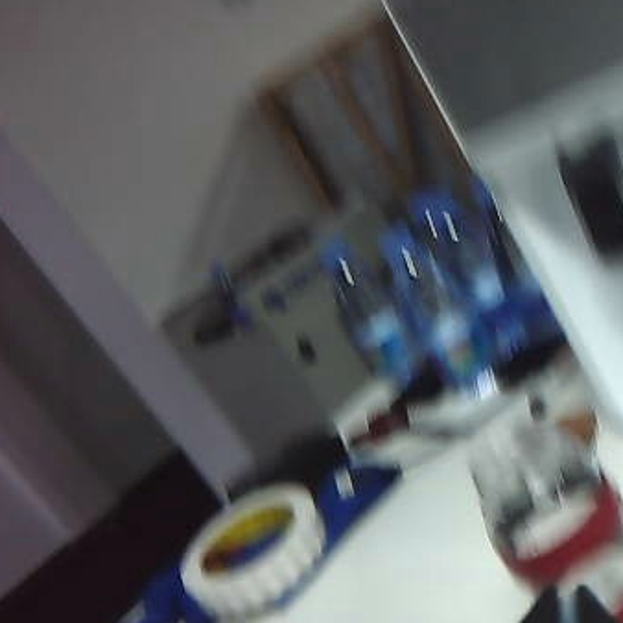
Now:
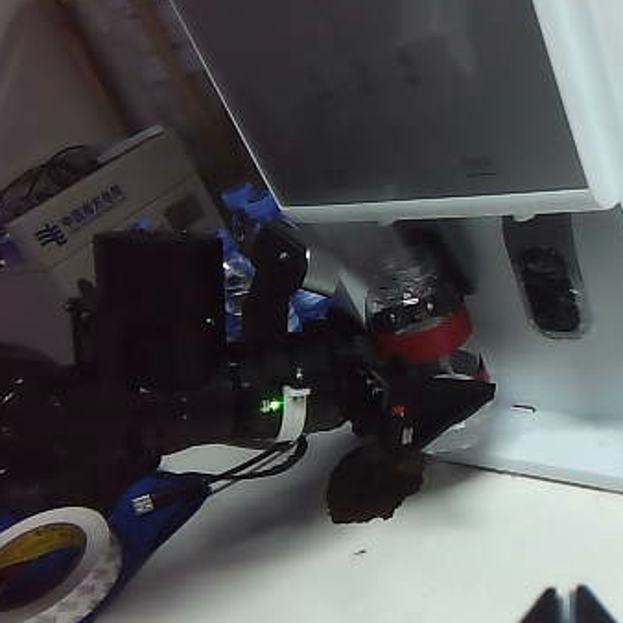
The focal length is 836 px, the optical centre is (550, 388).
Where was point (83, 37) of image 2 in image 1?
[298, 134]
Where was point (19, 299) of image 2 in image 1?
[252, 364]
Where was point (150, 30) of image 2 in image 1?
[352, 119]
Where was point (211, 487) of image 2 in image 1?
[403, 473]
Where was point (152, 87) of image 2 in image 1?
[355, 170]
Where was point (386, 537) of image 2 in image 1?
hidden
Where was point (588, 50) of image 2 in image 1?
out of view
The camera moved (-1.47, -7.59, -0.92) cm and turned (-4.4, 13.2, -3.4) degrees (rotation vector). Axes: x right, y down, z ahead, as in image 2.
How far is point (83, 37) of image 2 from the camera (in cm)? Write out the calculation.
Same point in image 1: (298, 134)
Lens distortion: small
With the camera's turn undone = (298, 134) rotated by (4.4, -13.2, 3.4) degrees = (77, 8)
Shift in y = 8 - 37 = -29 px
Pixels from centre = 8 - 388 = -380 px
Depth = (focal length × move down - pixels from centre × move ahead) / shift = (836 × (-7.59) - (-380) × (-0.92)) / (-29) = (-6345.24 - 349.6) / (-29) = -6694.84 / (-29) = 230.9 cm
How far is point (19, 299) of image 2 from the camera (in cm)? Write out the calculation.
Same point in image 1: (252, 364)
Lens distortion: small
With the camera's turn undone = (252, 364) rotated by (4.4, -13.2, 3.4) degrees = (12, 266)
Shift in y = 266 - 299 = -33 px
Pixels from centre = 266 - 388 = -122 px
Depth = (focal length × move down - pixels from centre × move ahead) / shift = (836 × (-7.59) - (-122) × (-0.92)) / (-33) = (-6345.24 - 112.24) / (-33) = -6457.48 / (-33) = 195.7 cm
